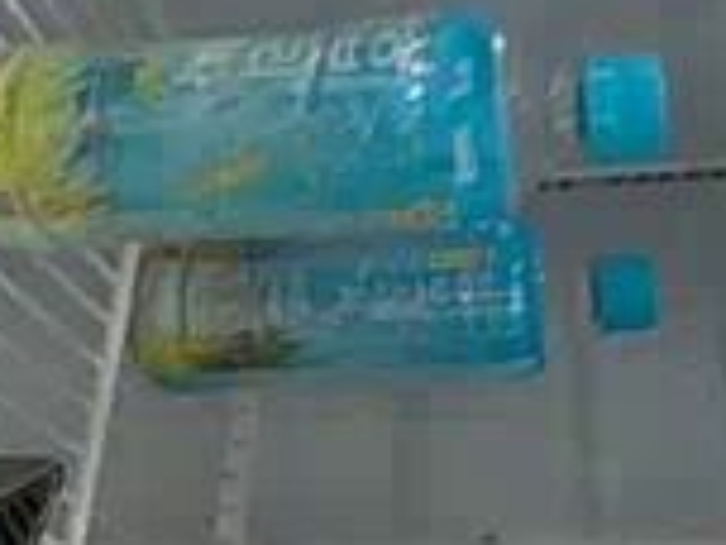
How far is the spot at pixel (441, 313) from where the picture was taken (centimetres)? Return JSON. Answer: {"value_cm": 39.0}
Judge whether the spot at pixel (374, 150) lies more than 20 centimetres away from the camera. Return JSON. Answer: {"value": true}
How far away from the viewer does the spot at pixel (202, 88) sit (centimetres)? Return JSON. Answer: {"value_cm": 28.9}
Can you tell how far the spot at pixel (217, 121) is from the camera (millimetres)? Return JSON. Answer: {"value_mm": 286}
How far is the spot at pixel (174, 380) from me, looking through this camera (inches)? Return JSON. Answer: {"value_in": 16.6}
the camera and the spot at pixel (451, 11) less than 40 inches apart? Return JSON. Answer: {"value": true}
